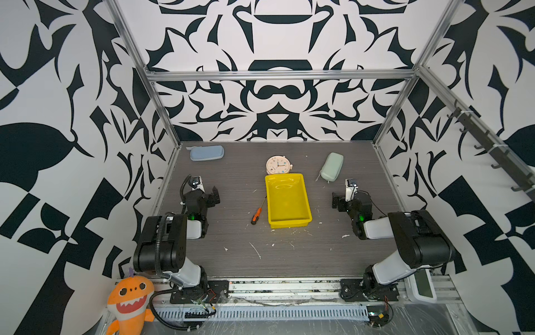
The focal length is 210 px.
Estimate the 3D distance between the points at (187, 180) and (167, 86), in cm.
56.8
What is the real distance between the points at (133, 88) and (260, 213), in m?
0.763
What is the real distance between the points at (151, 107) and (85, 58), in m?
0.358
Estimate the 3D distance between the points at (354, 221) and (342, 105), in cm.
62.5
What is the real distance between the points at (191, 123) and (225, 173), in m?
0.353
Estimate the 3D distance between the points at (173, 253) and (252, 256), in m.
0.445
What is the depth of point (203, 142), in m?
1.287
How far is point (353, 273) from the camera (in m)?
0.797
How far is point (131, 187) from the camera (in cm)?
88.3
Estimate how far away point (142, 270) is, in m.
0.457
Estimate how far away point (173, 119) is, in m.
1.162
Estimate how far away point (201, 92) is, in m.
1.037
